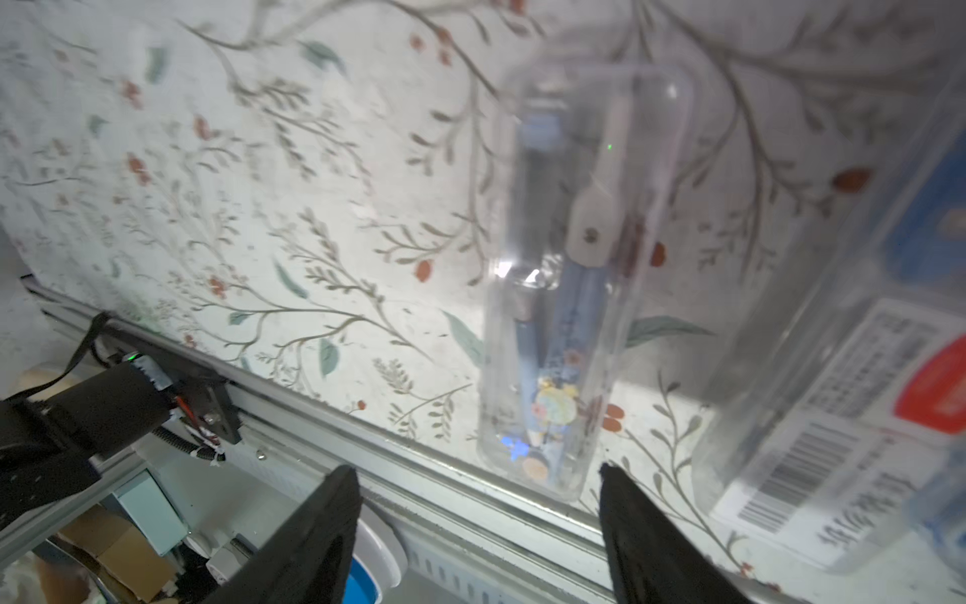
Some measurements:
Question: What's the horizontal offset of the label at pixel column 836, row 419 from the tool tip in this view? [mm] No need to be exact. Just the number. Use signs: + is left.
Answer: -86

Question: How much up or down, in tool terms, separates the jaws' aim from the label at pixel column 836, row 419? [mm] No need to be exact. Just the number. Positive means down.
Answer: -27

